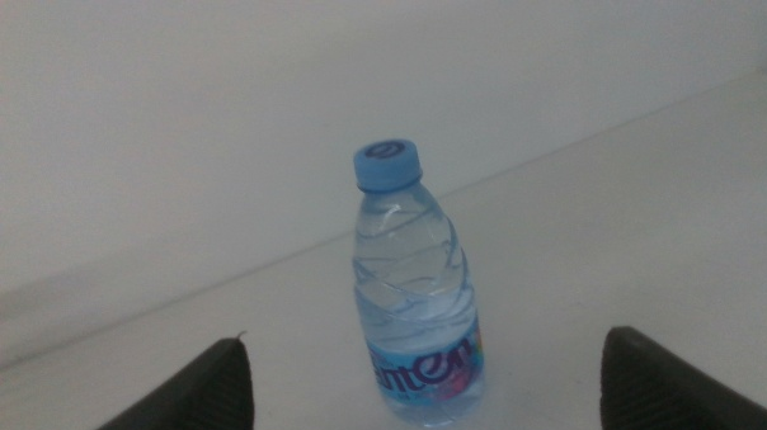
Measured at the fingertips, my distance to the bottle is 15.7 cm.
